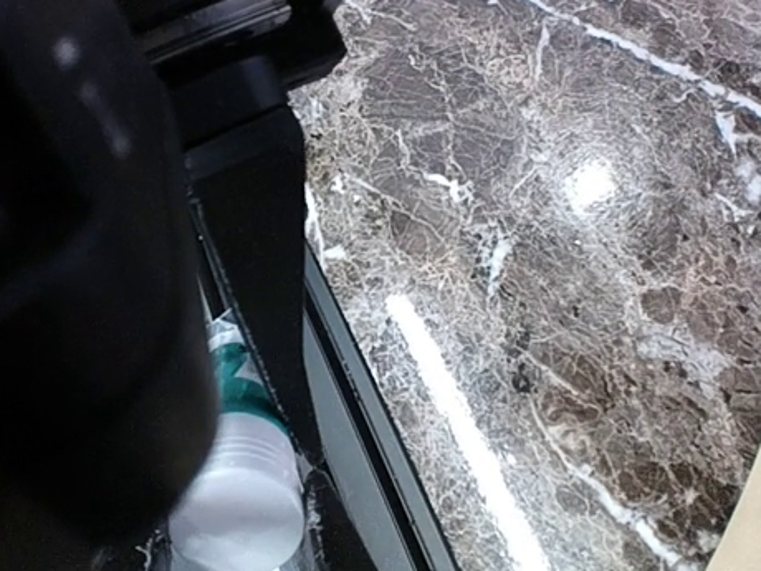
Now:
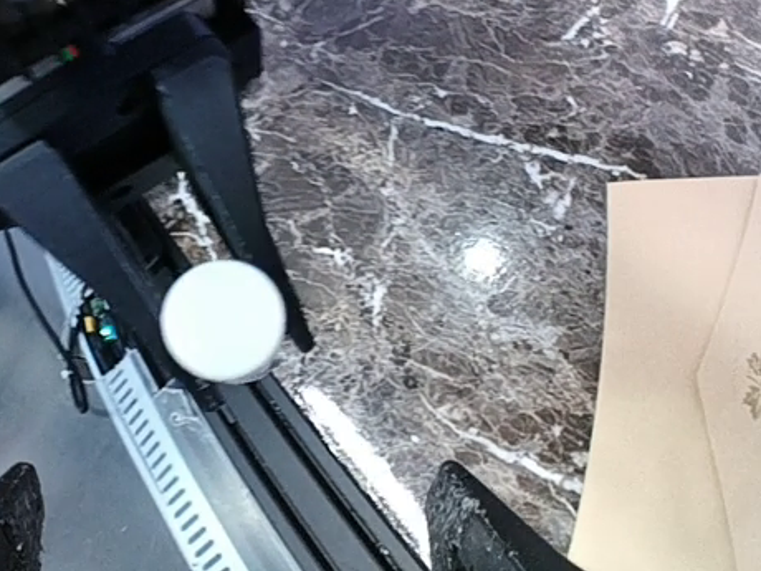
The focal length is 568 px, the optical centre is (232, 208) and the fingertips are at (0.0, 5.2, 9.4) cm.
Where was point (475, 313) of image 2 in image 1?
[623, 309]
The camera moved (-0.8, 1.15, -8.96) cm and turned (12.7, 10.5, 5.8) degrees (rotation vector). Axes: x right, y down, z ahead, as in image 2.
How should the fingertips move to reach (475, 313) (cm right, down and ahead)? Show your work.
Same point in image 1: (623, 309)
Lens distortion: large, but it mostly cancels out here
Corrected for the turn = (623, 309) rotated by (-12.7, -10.5, -5.8) degrees = (515, 394)
Parallax in y = 394 − 313 = 81 px
Pixels from centre = 394 − 208 = 186 px
Depth = (focal length × move down − pixels from centre × move ahead) / parallax = (568 × 1.15 − 186 × (-8.96)) / 81 = (653.2 − (-1666.56)) / 81 = 2319.76 / 81 = 28.6 cm
Right of the camera ≈ 13.2 cm
Down from the camera ≈ 5.7 cm
Offset = (right, down, depth) − fingertips = (13.2, 5.7, 28.6) − (0.0, 5.2, 9.4) = (13.2, 0.5, 19.2) cm
Is that point where the fingertips would close? no
